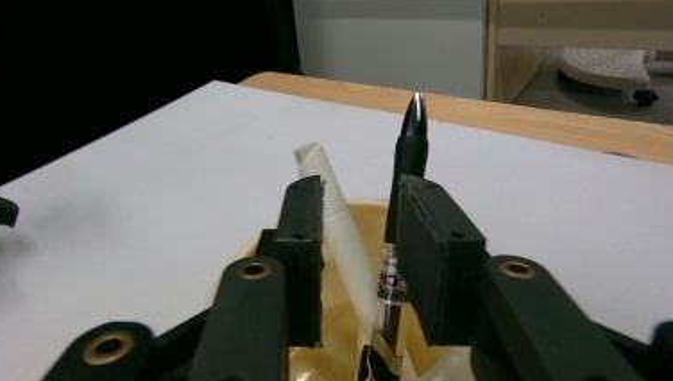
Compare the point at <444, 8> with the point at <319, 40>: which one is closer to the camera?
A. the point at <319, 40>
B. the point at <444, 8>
B.
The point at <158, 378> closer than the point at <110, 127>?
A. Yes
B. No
A.
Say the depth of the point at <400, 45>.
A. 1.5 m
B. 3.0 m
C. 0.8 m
A.
